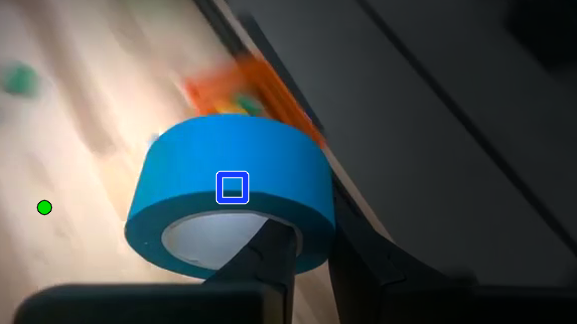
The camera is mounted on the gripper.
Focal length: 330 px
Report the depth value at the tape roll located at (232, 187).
Somewhere near 0.074 metres.
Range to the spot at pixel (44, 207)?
0.337 metres from the camera.
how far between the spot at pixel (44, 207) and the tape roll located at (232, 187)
0.362 metres or so.
